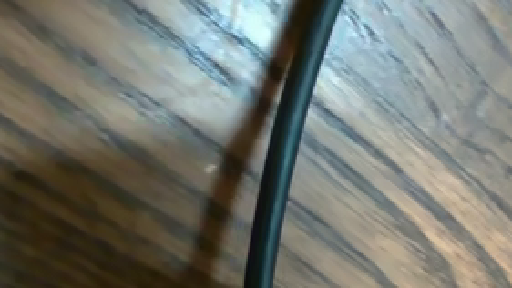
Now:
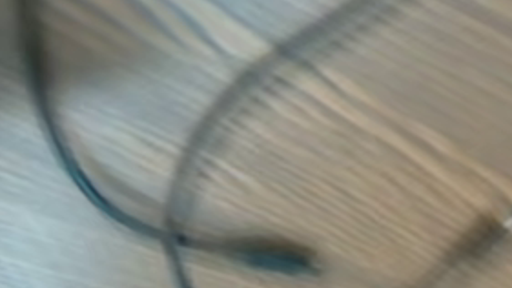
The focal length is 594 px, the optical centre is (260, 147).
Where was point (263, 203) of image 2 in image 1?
out of view
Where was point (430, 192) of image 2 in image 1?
out of view
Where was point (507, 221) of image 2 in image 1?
out of view
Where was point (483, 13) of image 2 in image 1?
out of view
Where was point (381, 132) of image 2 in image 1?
out of view
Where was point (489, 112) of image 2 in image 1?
out of view
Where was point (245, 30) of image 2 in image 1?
out of view
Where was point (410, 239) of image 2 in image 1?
out of view
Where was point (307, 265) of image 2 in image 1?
out of view
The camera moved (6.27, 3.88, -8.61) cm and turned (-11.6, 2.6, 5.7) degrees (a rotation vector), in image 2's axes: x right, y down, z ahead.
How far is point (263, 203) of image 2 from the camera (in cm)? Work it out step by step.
Same point in image 1: out of view, so can't triangulate
Depth ≈ 24.9 cm
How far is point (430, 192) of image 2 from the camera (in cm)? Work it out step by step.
Same point in image 1: out of view, so can't triangulate
Depth ≈ 28.1 cm
